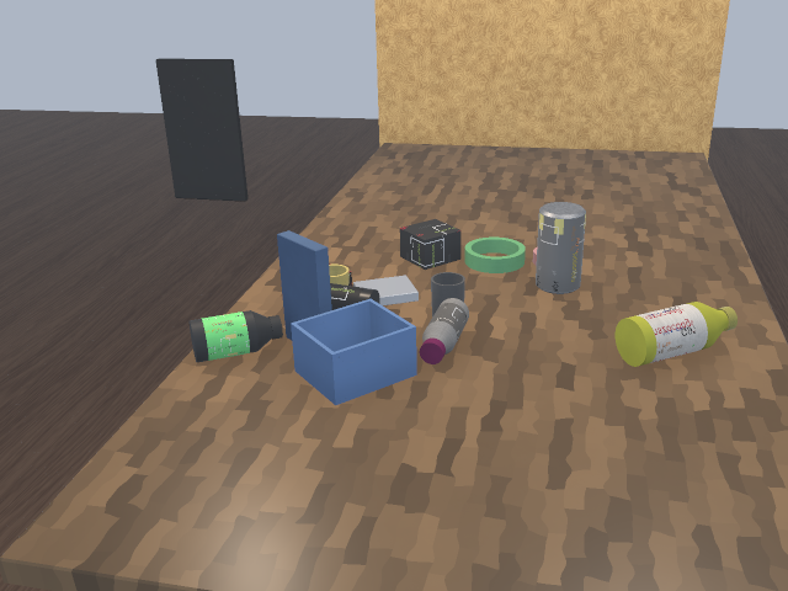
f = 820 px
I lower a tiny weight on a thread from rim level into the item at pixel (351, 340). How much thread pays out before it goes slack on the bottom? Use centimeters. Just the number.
6.1
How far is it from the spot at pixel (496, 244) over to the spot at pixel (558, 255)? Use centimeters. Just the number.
18.8
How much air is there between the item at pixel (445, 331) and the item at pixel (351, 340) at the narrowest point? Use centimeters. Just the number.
1.4
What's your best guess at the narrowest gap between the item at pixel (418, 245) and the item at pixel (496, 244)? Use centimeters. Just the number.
0.7
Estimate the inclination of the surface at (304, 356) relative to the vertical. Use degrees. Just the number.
0
